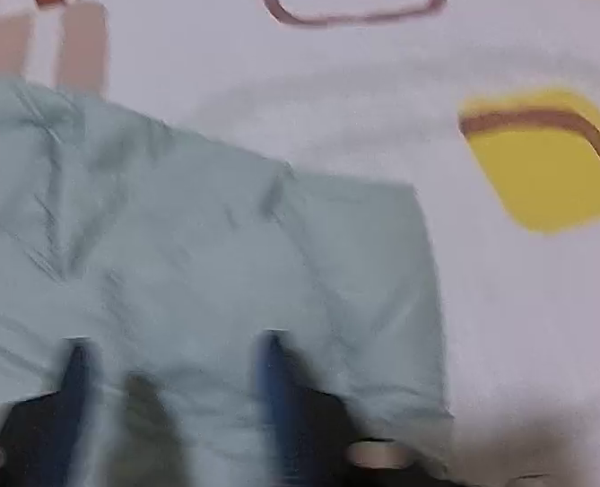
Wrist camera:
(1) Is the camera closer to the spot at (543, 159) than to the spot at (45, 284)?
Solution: Nope.
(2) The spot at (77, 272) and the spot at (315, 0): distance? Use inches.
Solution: 8.5
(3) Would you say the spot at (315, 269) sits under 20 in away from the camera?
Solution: Yep.
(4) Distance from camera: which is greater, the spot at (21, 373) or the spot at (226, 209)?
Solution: spot at (226, 209)
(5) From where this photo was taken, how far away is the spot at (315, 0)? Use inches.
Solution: 11.6
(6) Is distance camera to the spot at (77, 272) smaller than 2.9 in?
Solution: Nope.
